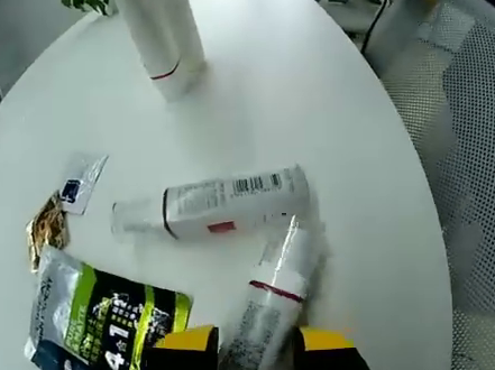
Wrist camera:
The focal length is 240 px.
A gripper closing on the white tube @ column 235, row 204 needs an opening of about 31 mm.
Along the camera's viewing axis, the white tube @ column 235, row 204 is 129 mm out.
